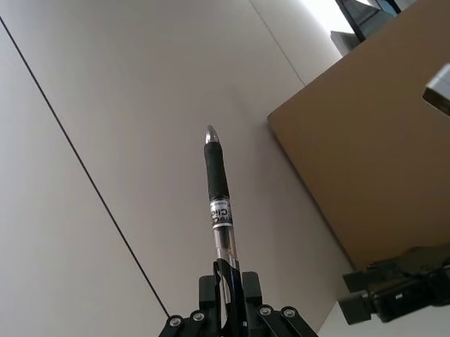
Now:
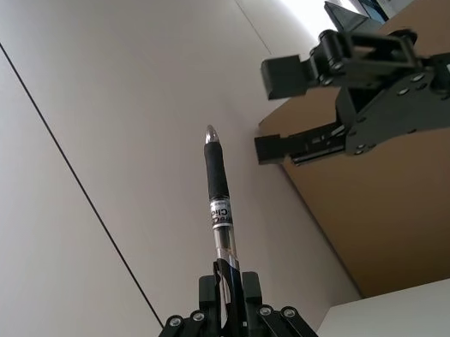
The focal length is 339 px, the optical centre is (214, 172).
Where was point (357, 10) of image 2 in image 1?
[369, 2]
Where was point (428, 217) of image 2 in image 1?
[436, 214]
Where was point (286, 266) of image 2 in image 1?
[292, 260]
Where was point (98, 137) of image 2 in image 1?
[107, 130]
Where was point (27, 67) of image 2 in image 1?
[38, 61]
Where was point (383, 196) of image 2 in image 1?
[391, 192]
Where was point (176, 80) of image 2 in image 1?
[184, 74]
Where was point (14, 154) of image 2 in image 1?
[25, 147]
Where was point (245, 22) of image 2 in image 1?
[255, 15]
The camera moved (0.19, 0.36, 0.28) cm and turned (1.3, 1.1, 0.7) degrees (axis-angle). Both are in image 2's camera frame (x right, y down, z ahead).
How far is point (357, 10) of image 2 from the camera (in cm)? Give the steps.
In image 1: (369, 2)
Lens distortion: small
With the camera's turn undone = (369, 2) rotated by (-1.3, -1.1, -0.7) degrees = (358, 11)
Parallax in x = 358 − 357 = 1 px, too small to triangulate
Estimated depth ≈ 221.6 cm
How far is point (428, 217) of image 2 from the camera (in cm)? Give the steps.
In image 1: (436, 214)
Lens distortion: small
With the camera's turn undone = (436, 214) rotated by (-1.3, -1.1, -0.7) degrees = (428, 219)
Parallax in y = 219 − 217 = 2 px, too small to triangulate
Estimated depth ≈ 75.6 cm
